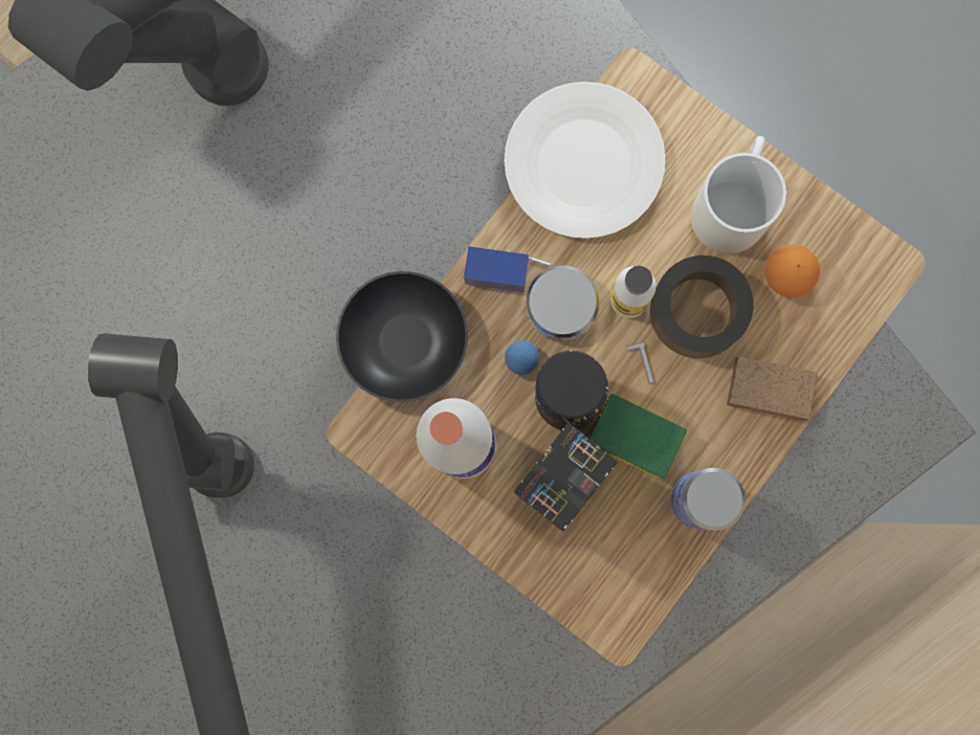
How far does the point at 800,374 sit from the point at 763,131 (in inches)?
40.58

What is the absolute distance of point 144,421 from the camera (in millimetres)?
1061

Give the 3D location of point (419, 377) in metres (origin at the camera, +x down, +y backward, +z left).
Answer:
(0.012, -1.410, 0.082)

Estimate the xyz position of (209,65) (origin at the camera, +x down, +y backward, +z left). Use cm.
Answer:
(-33.9, -135.0, 31.5)

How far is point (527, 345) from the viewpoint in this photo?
138.4 centimetres

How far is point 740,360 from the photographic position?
1384 mm

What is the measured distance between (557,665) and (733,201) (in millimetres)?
580

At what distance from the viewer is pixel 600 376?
125.9cm

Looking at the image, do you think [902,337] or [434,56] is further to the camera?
[902,337]

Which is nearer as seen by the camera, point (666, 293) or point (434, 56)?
point (666, 293)

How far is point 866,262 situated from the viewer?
1418mm

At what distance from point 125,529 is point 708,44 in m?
1.48

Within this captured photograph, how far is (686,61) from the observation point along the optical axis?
2.31m

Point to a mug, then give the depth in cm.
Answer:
[738,201], 142.7 cm

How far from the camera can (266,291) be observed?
1439 mm

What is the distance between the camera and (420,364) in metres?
1.42

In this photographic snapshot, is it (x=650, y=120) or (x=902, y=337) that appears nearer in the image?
(x=650, y=120)

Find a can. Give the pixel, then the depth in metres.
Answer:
(562,303), 1.388 metres

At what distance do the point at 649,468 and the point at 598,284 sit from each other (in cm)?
22.8
